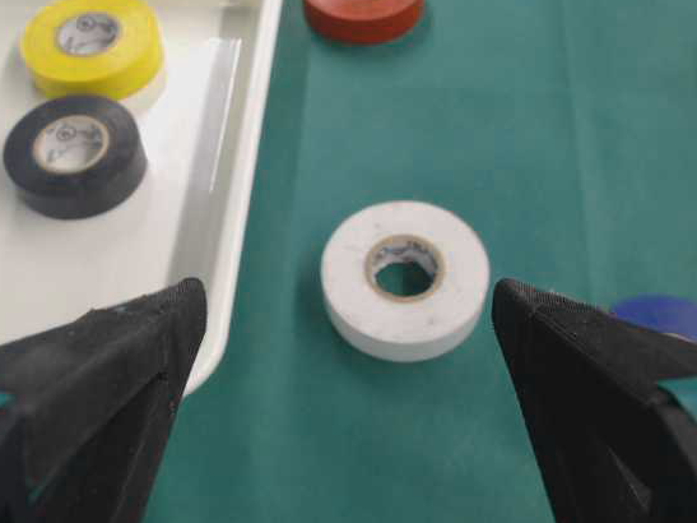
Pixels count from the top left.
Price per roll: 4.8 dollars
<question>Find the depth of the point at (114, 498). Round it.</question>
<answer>approximately 0.13 meters</answer>
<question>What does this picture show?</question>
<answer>It shows a gripper's view of colourful tape rolls on a green surface and in a white tray.</answer>
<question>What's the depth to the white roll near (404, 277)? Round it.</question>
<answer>approximately 0.39 meters</answer>
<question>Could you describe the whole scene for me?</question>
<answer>Several rolls of tape in different colours are spread over a green surface and a white tray. Yellow and black rolls sit in the tray on the left, while a white roll lies on the green surface, with a red roll at the top edge and a blue one partly hidden on the right. Two dark gripper fingers reach in from the lower corners.</answer>
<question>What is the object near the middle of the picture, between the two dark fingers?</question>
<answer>It is a white roll of tape.</answer>
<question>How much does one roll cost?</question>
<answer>One roll costs 4.8 dollars.</answer>
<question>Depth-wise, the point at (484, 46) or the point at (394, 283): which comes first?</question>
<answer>the point at (394, 283)</answer>
